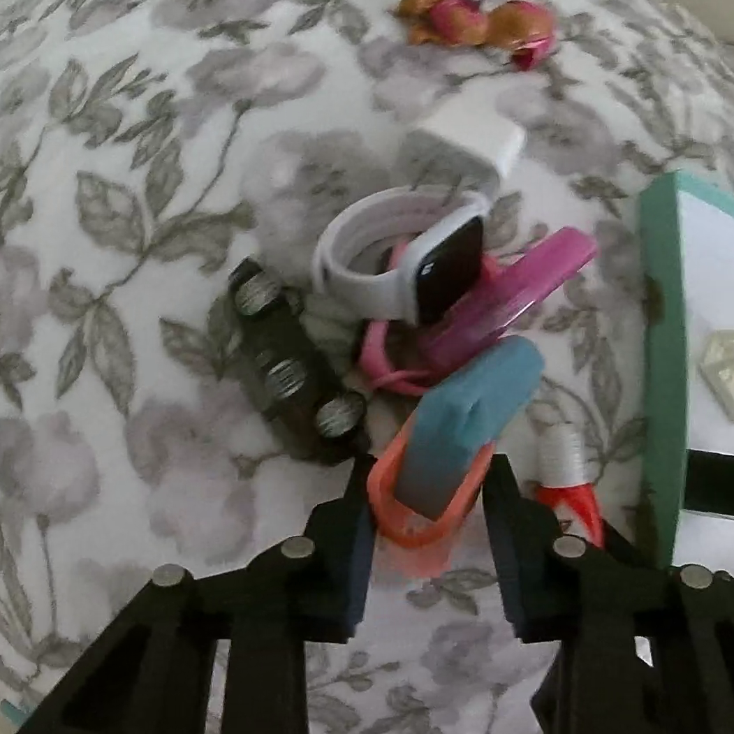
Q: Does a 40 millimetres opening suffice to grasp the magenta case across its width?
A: Yes
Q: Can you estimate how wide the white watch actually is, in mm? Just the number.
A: 56
